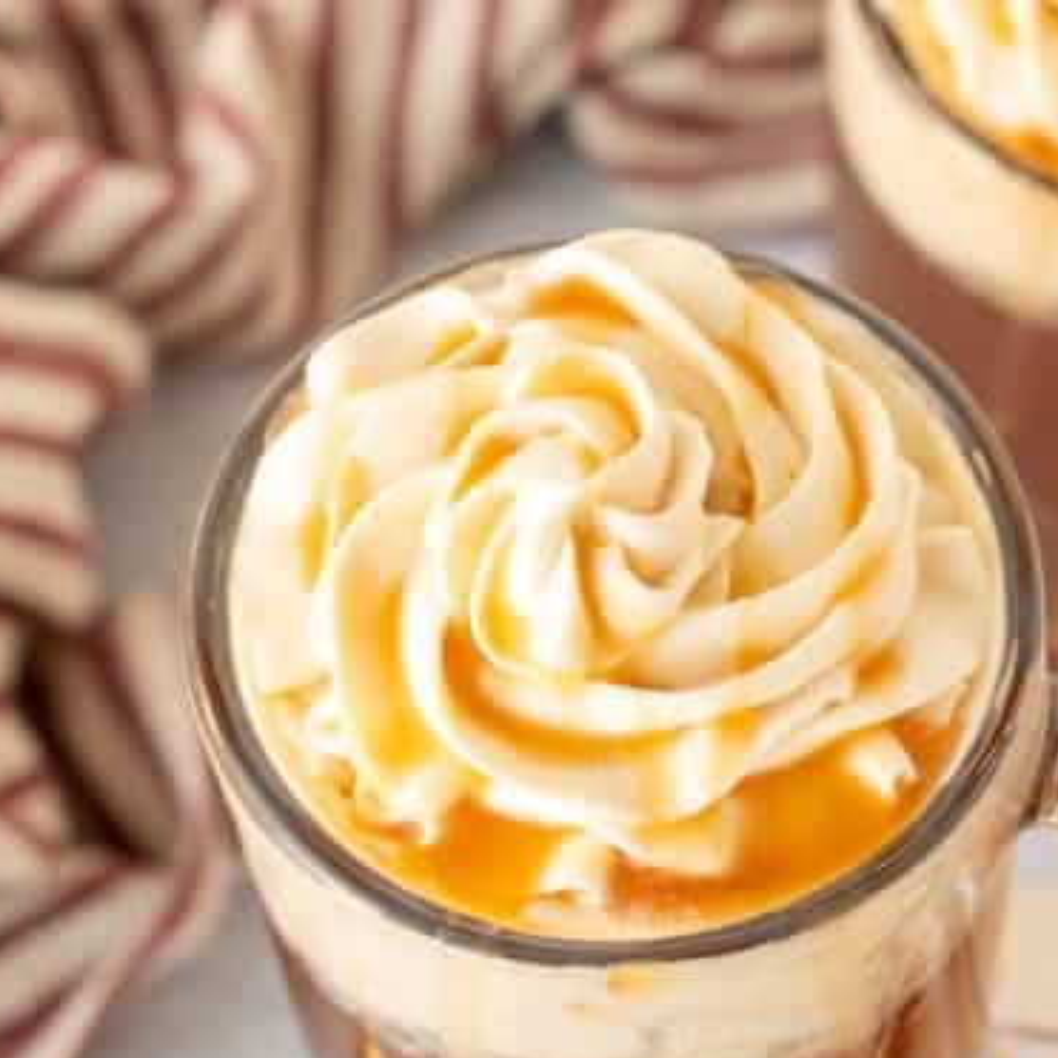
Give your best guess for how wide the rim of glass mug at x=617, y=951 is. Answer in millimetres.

82

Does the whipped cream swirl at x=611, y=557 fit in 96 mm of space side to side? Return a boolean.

True

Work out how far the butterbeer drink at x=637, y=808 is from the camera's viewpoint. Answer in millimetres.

377

